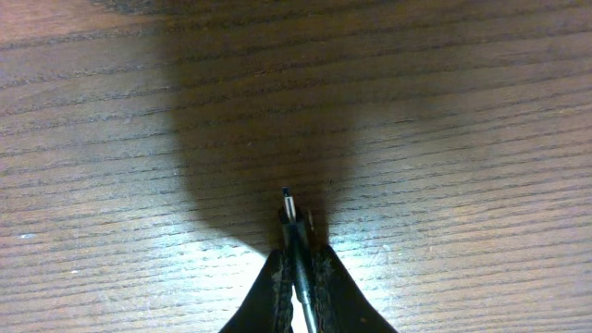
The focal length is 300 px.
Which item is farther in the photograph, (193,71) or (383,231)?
(383,231)

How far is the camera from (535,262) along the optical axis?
0.329 feet

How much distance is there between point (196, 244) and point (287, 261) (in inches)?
1.12

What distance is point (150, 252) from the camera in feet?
0.305

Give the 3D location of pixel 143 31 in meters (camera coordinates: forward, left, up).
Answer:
(0.068, 0.034, 0.030)

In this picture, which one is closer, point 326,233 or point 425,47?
point 425,47

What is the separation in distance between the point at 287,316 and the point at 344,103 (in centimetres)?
5.6

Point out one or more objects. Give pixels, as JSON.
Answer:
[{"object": "thin black charger cable", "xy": [290, 205]}]

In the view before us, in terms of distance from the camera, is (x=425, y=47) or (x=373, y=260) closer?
(x=425, y=47)

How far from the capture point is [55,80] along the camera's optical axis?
0.235ft

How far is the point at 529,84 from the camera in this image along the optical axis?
0.249ft

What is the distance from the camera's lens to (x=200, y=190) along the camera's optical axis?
0.278 feet

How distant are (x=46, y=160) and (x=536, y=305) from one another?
0.546 feet

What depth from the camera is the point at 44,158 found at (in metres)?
0.079

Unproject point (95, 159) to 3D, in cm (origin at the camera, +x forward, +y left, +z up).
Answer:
(8.0, 5.3, 0.2)

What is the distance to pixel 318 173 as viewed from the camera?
3.31 inches

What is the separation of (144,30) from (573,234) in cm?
13.8

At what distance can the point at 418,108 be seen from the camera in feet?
0.255
